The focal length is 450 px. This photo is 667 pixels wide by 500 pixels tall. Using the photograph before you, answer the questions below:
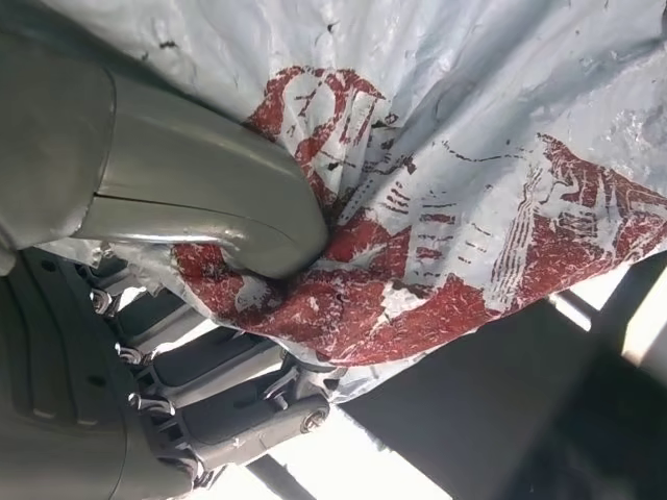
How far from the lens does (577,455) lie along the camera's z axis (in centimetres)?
28.2

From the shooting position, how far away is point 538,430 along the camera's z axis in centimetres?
28.2

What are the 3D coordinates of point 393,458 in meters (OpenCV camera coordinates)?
(0.036, 0.127, 0.275)

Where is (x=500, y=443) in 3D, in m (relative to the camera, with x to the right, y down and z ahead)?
(0.100, 0.117, 0.279)

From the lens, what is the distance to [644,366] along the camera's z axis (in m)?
0.289

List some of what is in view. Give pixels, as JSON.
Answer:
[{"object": "parcel", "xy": [496, 199]}]

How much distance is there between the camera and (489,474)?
276 mm

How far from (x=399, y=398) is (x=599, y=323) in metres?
0.132

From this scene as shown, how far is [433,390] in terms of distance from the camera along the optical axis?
0.282m

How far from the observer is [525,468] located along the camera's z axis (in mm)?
278

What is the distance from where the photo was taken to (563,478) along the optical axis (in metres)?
0.279

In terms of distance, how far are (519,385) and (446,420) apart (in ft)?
0.162

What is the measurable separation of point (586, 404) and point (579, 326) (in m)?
0.047

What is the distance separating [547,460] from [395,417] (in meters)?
0.094

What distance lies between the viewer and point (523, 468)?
0.278 meters
